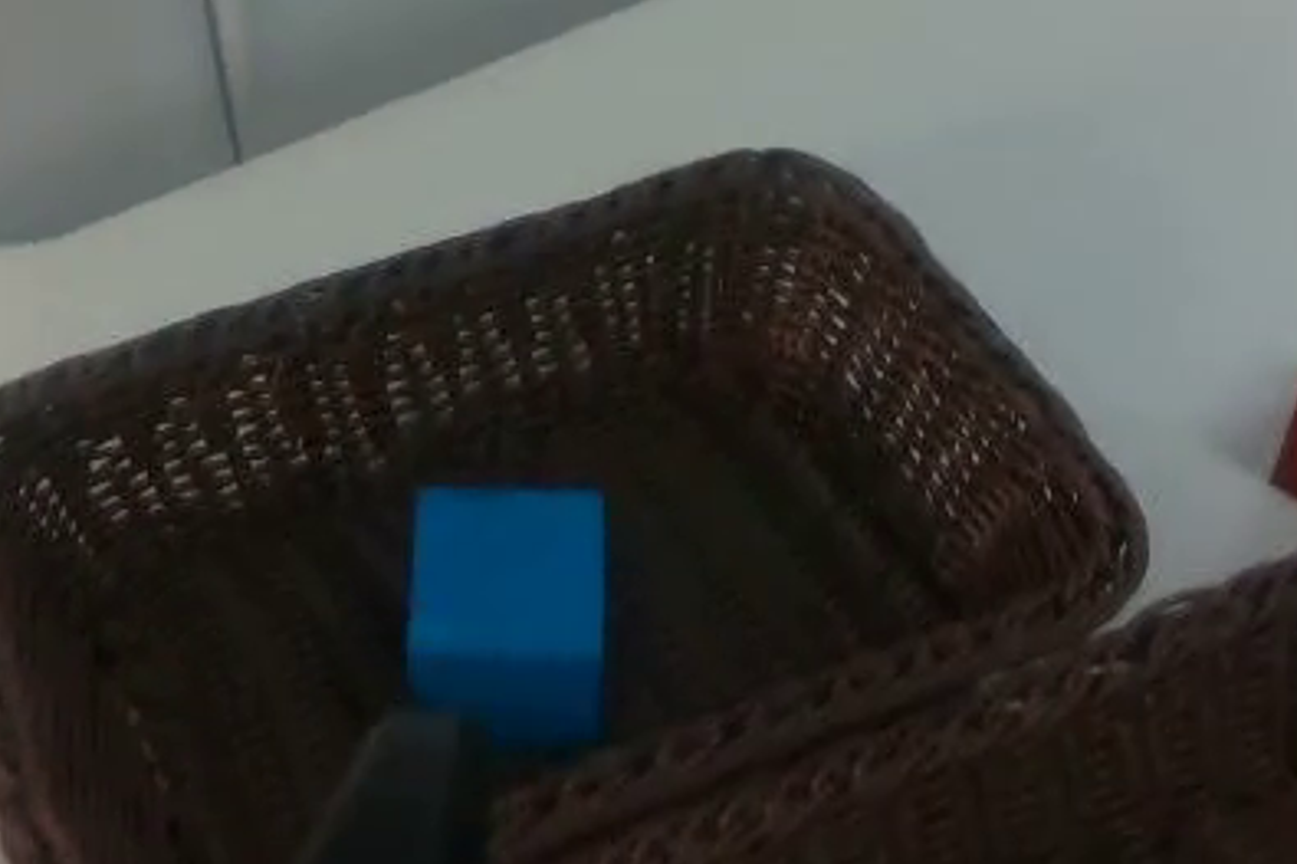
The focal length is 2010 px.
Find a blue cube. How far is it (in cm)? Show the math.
Location: (510, 609)
Endpoints: (507, 487), (507, 747)
Size in the image = 747 - 487 = 260 px
Actual size ≈ 6.7 cm
Distance from the camera = focal length · actual size / size in the image = 2010 · 6.7 / 260 = 51.8 cm
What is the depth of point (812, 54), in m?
0.769
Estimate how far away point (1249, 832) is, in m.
0.518
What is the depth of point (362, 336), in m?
0.588
